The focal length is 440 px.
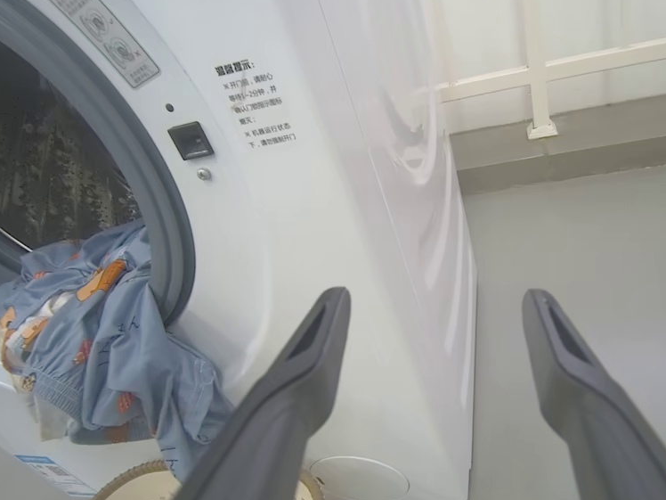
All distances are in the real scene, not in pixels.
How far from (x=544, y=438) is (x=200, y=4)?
537 mm

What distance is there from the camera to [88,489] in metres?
0.64

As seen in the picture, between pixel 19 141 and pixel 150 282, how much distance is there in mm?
356

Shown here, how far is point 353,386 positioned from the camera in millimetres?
361

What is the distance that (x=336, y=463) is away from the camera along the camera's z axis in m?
0.44

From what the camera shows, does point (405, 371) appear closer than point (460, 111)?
Yes

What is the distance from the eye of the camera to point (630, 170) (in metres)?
0.84

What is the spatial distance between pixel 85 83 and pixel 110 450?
0.43m

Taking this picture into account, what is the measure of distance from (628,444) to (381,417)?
0.34 metres

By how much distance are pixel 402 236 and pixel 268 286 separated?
0.11 m

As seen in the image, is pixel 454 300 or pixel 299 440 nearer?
pixel 299 440

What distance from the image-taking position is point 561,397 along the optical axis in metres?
0.07

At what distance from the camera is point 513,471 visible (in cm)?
47.3

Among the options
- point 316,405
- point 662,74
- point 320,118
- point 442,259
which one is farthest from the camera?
point 662,74

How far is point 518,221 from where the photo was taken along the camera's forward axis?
2.826ft

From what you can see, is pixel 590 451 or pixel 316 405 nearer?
pixel 590 451

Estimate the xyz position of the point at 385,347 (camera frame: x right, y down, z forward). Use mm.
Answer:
(39, 72, 324)

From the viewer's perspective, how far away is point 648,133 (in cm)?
80.8

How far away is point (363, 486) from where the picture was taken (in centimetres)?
45.4

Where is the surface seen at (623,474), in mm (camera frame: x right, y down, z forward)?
(40, 32, 54)

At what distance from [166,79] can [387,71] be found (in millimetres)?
167

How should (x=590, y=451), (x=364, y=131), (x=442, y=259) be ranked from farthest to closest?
(x=442, y=259) → (x=364, y=131) → (x=590, y=451)

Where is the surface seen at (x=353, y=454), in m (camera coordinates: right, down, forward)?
(0.020, 0.196, 0.426)
